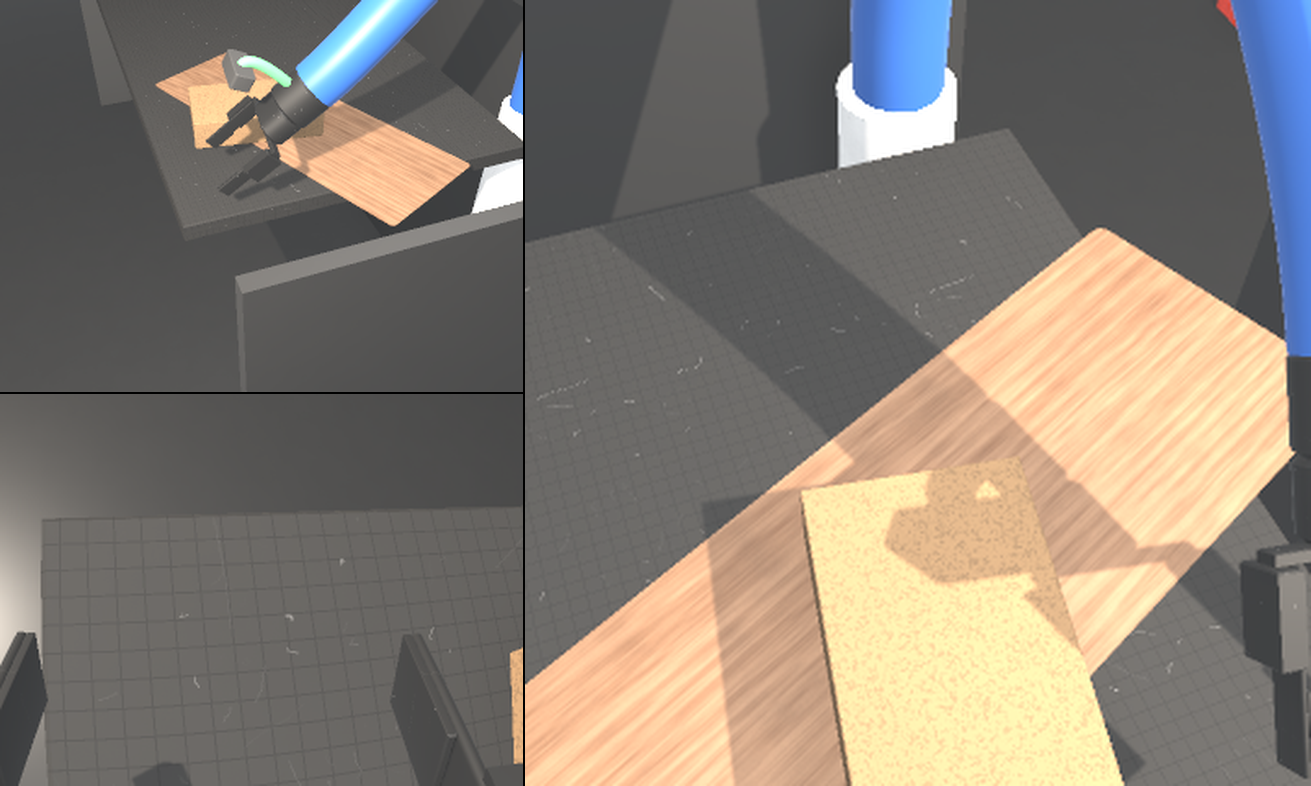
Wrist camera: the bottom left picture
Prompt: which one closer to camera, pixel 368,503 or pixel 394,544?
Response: pixel 394,544

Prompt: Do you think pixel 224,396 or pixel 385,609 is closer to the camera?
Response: pixel 385,609

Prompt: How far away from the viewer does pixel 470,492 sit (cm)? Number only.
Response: 115.0

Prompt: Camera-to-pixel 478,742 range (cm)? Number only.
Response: 21.6

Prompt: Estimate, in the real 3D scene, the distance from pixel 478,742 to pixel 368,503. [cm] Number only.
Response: 90.5

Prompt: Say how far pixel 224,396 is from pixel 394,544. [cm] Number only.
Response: 93.1

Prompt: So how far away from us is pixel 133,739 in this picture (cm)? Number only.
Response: 19.1

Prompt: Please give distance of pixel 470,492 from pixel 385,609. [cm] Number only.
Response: 101.4

